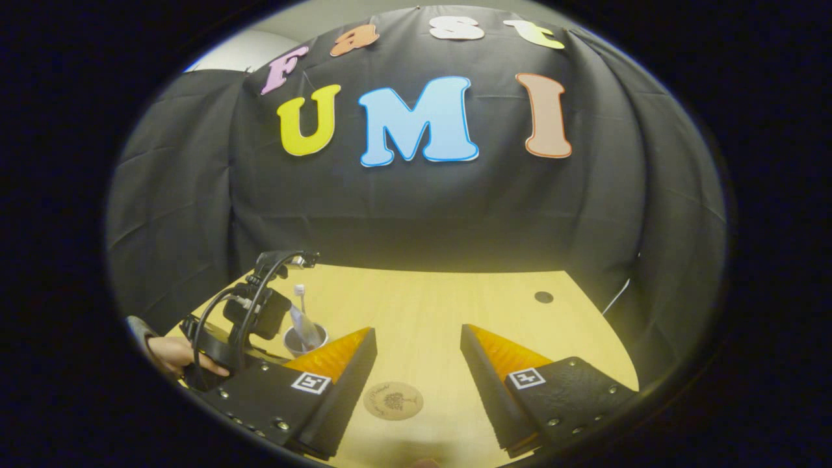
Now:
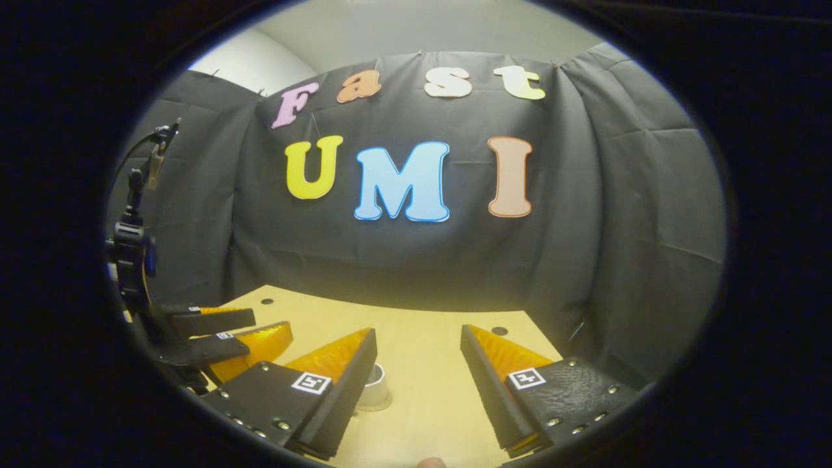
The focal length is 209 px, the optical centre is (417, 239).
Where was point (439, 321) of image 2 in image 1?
[470, 286]
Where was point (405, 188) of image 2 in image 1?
[421, 125]
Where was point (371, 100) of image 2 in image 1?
[369, 48]
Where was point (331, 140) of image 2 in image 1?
[327, 90]
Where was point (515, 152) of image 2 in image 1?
[547, 89]
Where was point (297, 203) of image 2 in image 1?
[295, 161]
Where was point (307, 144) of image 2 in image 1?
[300, 100]
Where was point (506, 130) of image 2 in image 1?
[532, 68]
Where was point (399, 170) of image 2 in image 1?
[411, 107]
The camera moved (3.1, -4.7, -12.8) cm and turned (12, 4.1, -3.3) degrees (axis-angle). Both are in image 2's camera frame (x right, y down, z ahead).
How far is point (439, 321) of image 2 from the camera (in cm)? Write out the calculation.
Same point in image 1: (470, 286)
Lens distortion: too large to triangulate
Estimated depth ≈ 66.4 cm
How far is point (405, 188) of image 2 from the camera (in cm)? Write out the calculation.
Same point in image 1: (421, 125)
Lens distortion: too large to triangulate
Estimated depth ≈ 70.2 cm
